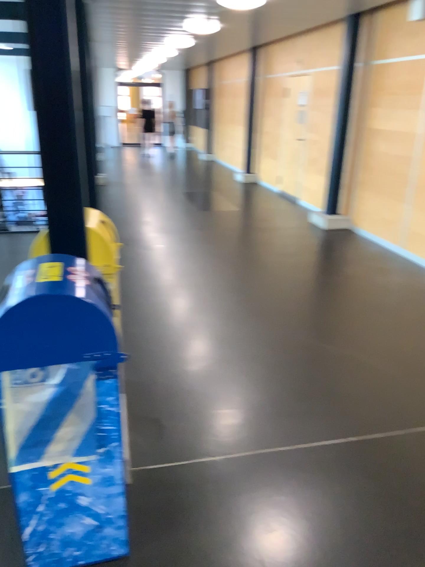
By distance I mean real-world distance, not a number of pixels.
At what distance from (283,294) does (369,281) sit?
3.06 ft

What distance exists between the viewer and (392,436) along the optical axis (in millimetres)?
2406

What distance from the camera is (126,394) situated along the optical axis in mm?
2611

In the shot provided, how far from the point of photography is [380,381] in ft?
9.45

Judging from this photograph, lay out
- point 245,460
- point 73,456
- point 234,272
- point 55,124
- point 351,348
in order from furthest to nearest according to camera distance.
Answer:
point 234,272 → point 351,348 → point 245,460 → point 55,124 → point 73,456

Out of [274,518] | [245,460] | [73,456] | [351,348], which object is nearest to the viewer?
[73,456]

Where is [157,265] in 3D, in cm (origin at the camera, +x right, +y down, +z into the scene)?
(-55, -12, 476)

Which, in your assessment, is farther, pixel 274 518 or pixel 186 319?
pixel 186 319

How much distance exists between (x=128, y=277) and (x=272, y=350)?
5.79 ft

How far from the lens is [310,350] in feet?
10.7

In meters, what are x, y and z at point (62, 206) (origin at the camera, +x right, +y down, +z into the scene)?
(-0.59, -0.28, 1.84)

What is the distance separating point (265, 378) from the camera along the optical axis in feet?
9.50

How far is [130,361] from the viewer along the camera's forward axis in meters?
3.00

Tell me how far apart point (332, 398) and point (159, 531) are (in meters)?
1.29

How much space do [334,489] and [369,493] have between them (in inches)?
6.0

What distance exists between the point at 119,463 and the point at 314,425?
4.11 feet

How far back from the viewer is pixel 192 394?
2.71 meters

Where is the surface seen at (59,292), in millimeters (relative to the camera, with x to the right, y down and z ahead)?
(-438, 43, 1350)

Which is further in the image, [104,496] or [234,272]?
[234,272]

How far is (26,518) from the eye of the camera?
1581mm

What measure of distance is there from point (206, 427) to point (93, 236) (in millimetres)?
1188

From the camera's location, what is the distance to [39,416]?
144cm

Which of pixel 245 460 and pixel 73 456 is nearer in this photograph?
pixel 73 456
